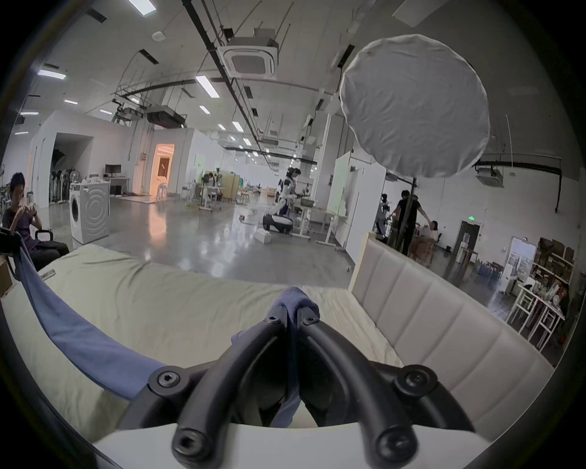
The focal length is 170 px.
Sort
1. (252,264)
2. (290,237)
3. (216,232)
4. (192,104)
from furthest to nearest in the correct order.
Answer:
(192,104), (290,237), (216,232), (252,264)

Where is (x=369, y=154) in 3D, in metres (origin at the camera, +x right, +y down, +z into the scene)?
(0.468, -0.496, 0.927)

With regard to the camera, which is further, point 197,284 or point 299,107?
point 299,107

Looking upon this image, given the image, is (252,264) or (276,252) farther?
(276,252)

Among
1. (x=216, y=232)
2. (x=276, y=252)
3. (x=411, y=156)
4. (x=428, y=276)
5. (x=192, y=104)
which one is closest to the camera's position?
(x=428, y=276)

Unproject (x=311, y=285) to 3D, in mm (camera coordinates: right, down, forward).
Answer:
(214, 587, 1970)

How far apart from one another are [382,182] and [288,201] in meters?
2.203

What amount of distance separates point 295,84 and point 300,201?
446.2 centimetres

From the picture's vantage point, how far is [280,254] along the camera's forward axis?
2.762 meters

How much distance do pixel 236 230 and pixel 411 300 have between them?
11.285 feet

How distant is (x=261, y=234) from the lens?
3.142 metres

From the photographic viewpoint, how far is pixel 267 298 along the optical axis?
803 millimetres

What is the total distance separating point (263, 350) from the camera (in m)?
0.066

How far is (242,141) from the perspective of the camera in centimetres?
663.9

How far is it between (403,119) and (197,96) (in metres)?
7.591

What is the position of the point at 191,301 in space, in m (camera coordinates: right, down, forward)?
(-0.441, 0.289, 0.637)

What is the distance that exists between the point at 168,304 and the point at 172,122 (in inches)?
295.16

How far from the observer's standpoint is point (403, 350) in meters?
0.479

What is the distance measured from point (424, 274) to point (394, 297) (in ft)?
0.564

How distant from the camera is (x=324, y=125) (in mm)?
5873

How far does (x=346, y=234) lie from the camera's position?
3511 millimetres

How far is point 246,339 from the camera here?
0.070 metres

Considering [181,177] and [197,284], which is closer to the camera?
[197,284]
